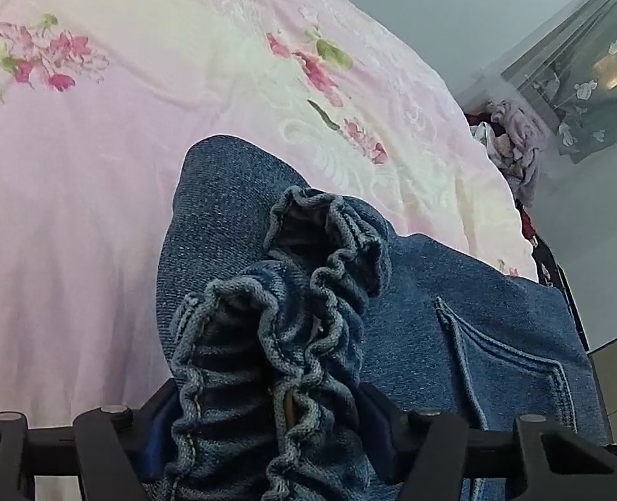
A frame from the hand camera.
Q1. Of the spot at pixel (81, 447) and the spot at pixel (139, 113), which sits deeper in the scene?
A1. spot at pixel (139, 113)

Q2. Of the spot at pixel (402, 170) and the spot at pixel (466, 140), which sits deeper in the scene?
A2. spot at pixel (466, 140)

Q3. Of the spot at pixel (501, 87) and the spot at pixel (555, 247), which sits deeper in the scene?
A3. spot at pixel (555, 247)

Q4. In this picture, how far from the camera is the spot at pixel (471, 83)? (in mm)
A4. 2138

